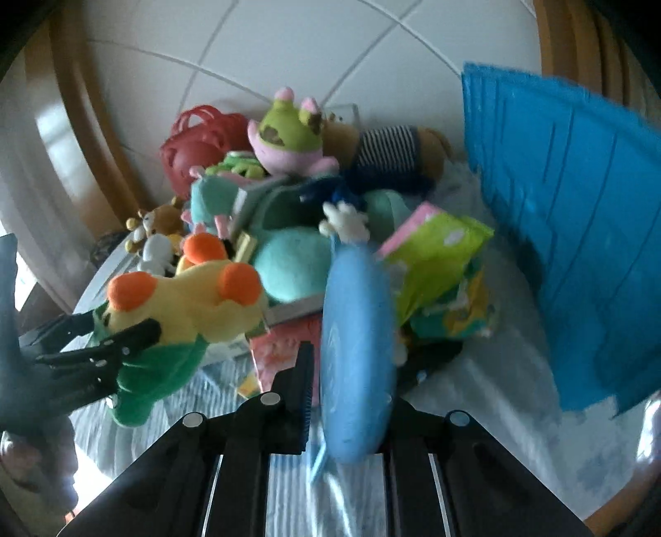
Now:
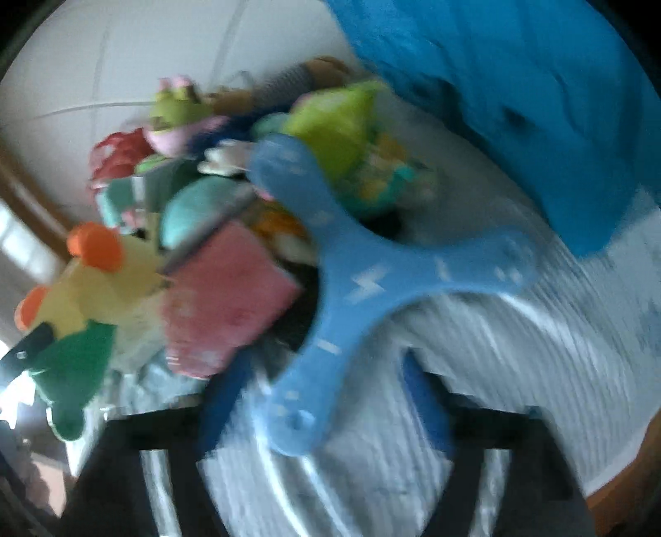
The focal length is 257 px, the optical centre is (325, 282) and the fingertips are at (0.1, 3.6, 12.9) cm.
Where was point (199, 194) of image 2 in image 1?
[305, 247]
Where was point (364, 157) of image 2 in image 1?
[456, 290]
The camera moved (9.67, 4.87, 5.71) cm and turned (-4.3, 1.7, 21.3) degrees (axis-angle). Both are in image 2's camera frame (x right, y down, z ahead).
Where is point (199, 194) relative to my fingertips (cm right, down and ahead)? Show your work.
Match in image 1: (305, 247)
Lens distortion: too large to triangulate
Depth ≈ 26.0 cm
Right of the camera ≈ -14.6 cm
Down from the camera ≈ -10.2 cm
From the fingertips = (right, down, depth) - fingertips = (-14.6, -10.2, 26.0) - (0.1, 3.6, 12.9) = (-14.7, -13.8, 13.1) cm
Between the fingers? no
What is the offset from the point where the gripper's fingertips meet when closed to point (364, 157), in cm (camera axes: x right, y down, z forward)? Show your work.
Match in image 1: (456, 290)
Lens distortion: too large to triangulate
Depth ≈ 21.4 cm
Right of the camera ≈ 3.6 cm
Down from the camera ≈ -11.5 cm
From the fingertips = (right, down, depth) - fingertips = (3.6, -11.5, 21.4) - (0.1, 3.6, 12.9) = (3.5, -15.1, 8.5) cm
Between the fingers? no
